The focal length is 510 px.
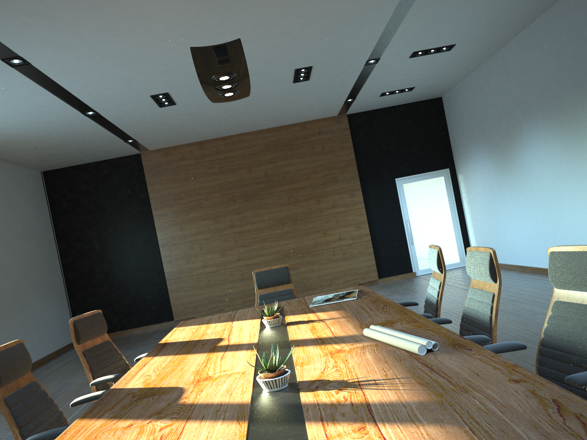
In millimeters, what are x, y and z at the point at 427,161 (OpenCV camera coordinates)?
(2900, -1769, 11003)

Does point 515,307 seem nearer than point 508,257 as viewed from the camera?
Yes

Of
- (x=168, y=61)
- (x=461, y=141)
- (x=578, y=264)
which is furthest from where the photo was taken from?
(x=461, y=141)

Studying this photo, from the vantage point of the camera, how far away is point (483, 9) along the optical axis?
6.34 meters

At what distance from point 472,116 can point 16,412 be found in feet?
30.2

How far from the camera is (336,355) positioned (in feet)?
8.11

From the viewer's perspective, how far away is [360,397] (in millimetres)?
1816

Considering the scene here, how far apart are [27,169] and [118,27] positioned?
20.6ft

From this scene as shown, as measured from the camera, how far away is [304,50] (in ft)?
21.5

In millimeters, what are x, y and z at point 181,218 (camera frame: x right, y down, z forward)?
(-2358, -524, 10683)

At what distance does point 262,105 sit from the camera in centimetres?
884

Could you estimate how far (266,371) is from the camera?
2.10 metres

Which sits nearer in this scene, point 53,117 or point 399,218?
point 53,117

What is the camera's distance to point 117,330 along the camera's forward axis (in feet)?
35.3

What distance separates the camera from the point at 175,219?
35.0 feet

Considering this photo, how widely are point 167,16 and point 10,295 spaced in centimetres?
589

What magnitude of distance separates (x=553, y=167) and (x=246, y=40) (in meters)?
4.75

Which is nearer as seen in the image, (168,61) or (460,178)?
(168,61)

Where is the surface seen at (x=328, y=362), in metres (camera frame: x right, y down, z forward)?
(0.16, 0.56, 2.37)

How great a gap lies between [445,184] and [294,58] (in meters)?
5.52

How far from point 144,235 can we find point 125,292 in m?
1.28

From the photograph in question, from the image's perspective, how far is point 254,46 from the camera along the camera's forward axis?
6.08 metres

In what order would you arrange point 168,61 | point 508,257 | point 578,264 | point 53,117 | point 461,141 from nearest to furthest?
point 578,264
point 168,61
point 53,117
point 508,257
point 461,141
